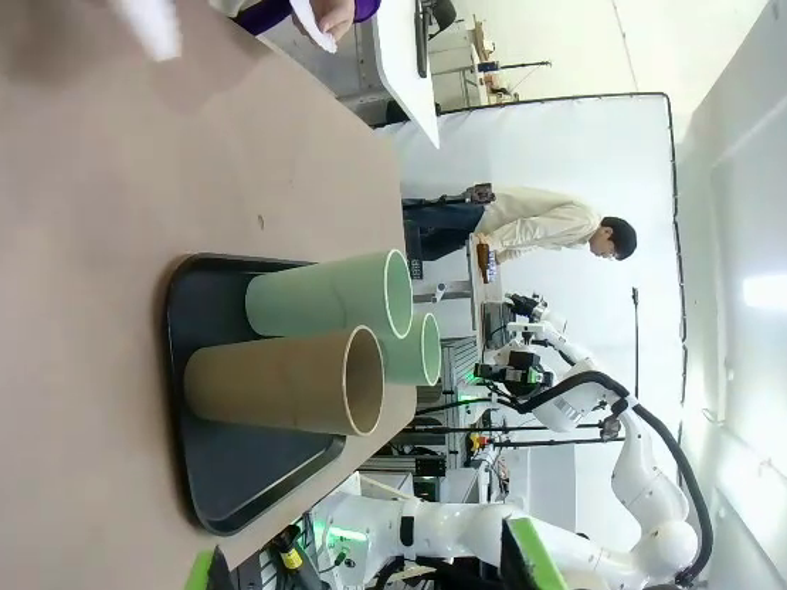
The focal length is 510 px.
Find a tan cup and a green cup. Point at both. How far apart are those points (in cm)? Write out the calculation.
Tan cup: pixel (315, 383), depth ≈ 37.1 cm
Green cup: pixel (366, 290), depth ≈ 45.9 cm
Offset across the image ≈ 8.6 cm
Depth offset = 45.9 - 37.1 = 8.8 cm
Distance = √(offset across the image² + depth offset²) = √(8.6² + 8.8²) = 12.3 cm
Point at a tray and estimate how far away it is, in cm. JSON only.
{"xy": [236, 468], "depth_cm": 49.0}
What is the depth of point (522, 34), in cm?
379.0
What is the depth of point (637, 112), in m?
2.95
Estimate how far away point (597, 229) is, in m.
2.46
